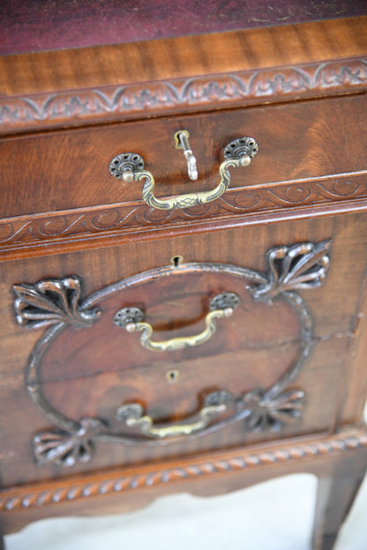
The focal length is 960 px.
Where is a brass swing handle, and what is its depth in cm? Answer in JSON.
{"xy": [138, 173], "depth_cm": 81.4}
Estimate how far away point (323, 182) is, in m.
0.87
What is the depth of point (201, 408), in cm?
106.8
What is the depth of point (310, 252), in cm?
92.6
